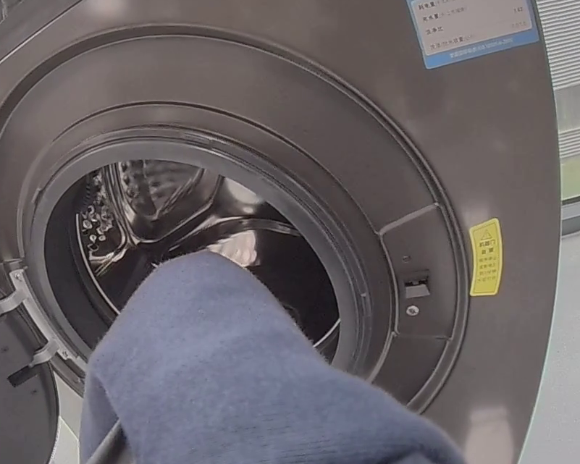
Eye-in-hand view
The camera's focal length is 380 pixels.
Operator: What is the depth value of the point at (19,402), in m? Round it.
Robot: ~0.33 meters.
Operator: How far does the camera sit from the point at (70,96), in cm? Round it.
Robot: ~23 centimeters.
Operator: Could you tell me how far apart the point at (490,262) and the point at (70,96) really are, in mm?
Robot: ~308 millimeters.
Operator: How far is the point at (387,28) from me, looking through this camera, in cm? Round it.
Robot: ~19 centimeters.
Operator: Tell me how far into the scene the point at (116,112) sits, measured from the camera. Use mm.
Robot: ~235 millimeters.
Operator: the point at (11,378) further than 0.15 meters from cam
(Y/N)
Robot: Y.
